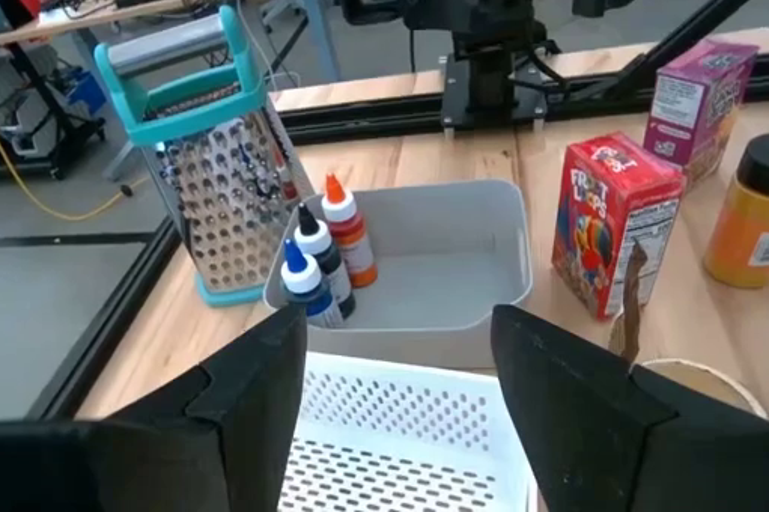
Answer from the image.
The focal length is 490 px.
Is the grater at pixel (205, 128) left or right of the robot hand?

left

Is the grey bin at pixel (449, 228) left or right of the robot hand?

right

How far must you still advance to be level with the grey bin at pixel (449, 228)? (in m)

around 0.330 m

Going by the picture from the wrist, should the gripper shift up or shift down to point at the grater at pixel (205, 128)?

up

